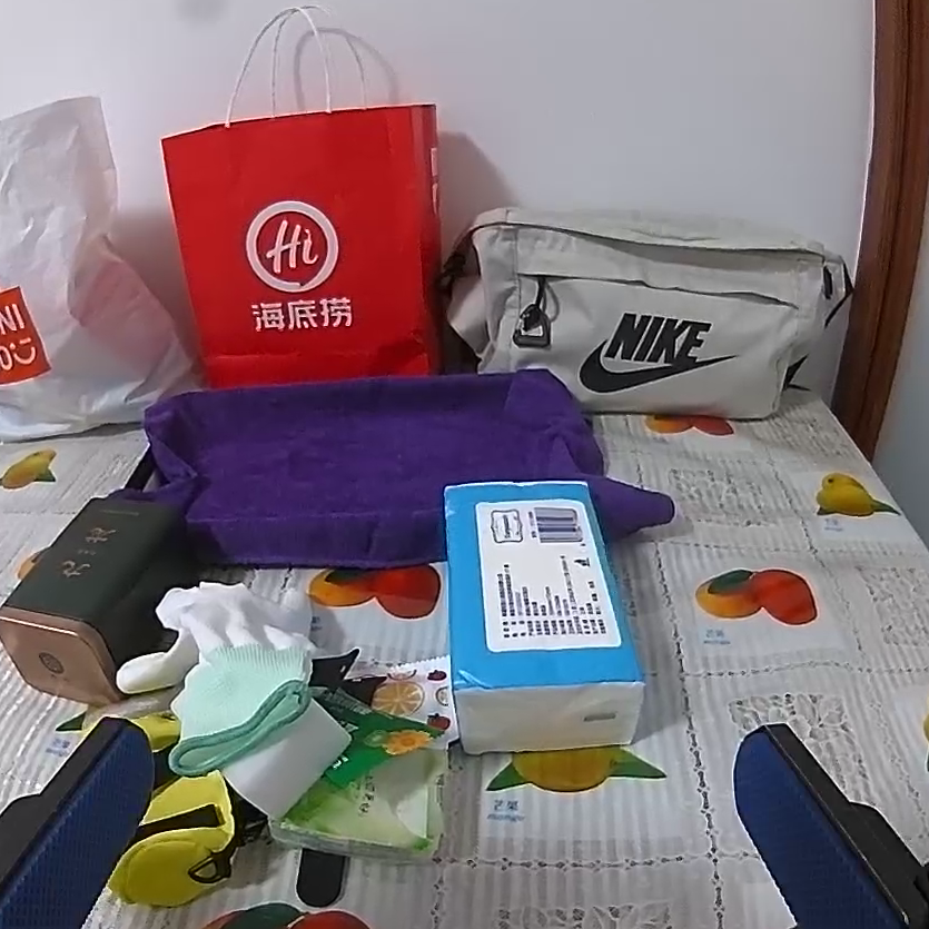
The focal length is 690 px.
how wide the blue tissue pack seen at <544, 673> is?
About 8.7cm across.
Which of the two, the blue tissue pack seen at <544, 673> or the purple towel seen at <334, 472>, is further from the camera?
The purple towel, I'd say.
The blue tissue pack seen at <544, 673> from the purple towel seen at <334, 472>, distance?
The distance is about 29.4cm.
